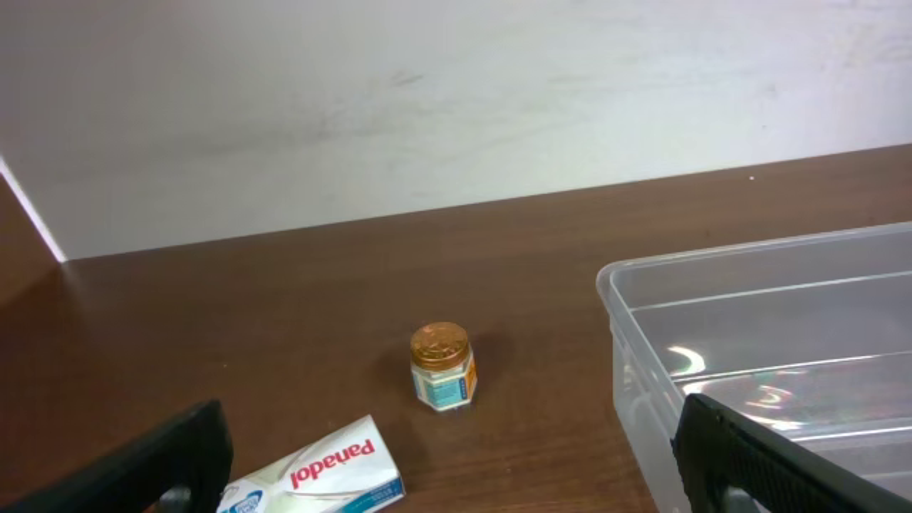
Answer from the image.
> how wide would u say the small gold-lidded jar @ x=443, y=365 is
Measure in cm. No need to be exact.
About 4 cm across.
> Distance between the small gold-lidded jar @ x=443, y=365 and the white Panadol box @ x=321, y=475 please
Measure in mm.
approx 97 mm
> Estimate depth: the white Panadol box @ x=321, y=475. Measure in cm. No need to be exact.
The camera is 26 cm from the white Panadol box @ x=321, y=475.
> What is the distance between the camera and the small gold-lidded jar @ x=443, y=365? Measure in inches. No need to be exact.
Its depth is about 12 in.
